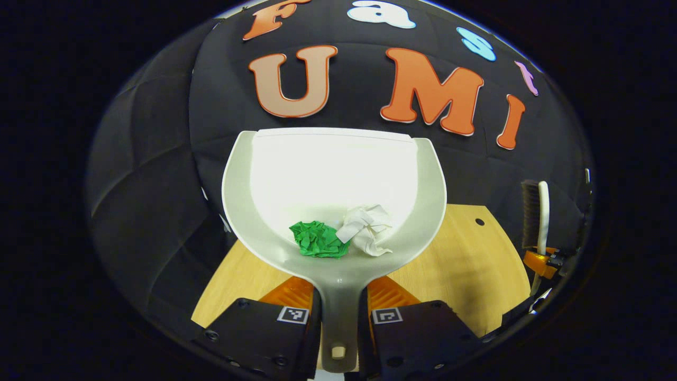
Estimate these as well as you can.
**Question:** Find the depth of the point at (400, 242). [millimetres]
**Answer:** 143

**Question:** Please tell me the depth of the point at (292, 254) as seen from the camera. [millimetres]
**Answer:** 135

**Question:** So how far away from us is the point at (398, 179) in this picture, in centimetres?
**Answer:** 17.2

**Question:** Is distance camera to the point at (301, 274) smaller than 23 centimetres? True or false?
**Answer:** True.

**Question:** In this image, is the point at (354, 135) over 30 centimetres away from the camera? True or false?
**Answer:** False.

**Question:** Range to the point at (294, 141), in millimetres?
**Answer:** 165

